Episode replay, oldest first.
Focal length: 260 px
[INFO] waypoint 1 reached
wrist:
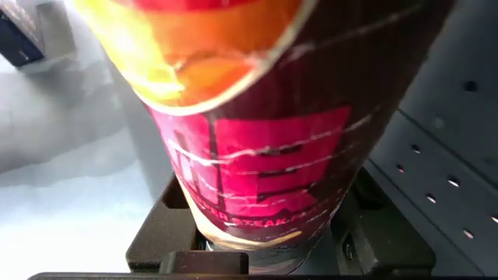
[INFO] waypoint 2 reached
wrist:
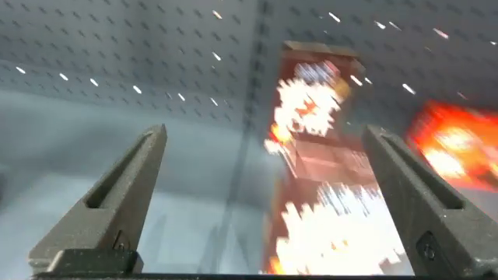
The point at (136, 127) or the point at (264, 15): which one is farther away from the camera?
the point at (136, 127)
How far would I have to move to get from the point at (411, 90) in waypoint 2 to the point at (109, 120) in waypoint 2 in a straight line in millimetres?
roughly 448mm
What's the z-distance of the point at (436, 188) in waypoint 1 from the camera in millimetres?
roughly 151mm
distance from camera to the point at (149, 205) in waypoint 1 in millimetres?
roughly 196mm
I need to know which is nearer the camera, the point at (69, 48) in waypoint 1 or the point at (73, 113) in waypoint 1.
the point at (73, 113) in waypoint 1
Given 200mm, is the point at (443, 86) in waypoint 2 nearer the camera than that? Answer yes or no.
no
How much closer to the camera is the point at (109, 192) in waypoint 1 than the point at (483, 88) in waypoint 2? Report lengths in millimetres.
129mm
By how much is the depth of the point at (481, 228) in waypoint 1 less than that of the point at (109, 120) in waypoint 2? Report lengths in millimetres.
262mm
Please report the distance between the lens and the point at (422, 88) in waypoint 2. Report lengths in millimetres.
roughly 343mm
